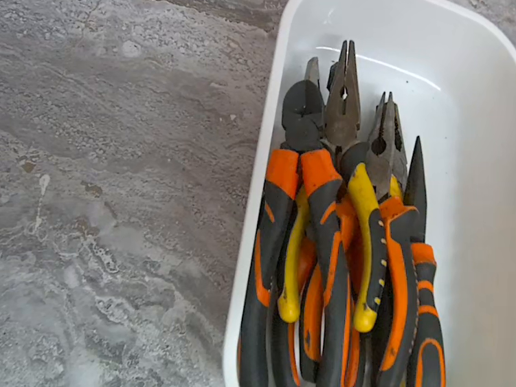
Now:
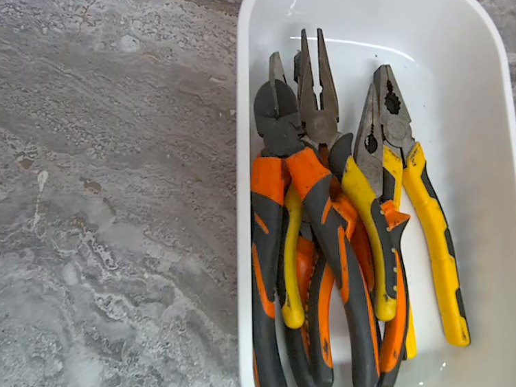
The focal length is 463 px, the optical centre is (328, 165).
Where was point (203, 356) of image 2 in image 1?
[203, 359]
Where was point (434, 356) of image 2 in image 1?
hidden
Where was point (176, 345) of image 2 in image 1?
[176, 348]
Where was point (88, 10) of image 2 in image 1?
[90, 16]
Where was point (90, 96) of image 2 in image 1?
[92, 101]
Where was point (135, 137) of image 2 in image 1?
[136, 141]
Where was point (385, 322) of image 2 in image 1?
moved
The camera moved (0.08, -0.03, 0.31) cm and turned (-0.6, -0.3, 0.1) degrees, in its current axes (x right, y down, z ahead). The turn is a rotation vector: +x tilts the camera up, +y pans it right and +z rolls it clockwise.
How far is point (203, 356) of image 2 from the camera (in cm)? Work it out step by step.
Same point in image 1: (203, 359)
Lens distortion: small, but non-square pixels can throw off triangulation
Depth by eye ≈ 25.3 cm
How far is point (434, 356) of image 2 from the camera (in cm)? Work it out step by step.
Same point in image 1: hidden, so can't triangulate
Depth by eye ≈ 29.7 cm
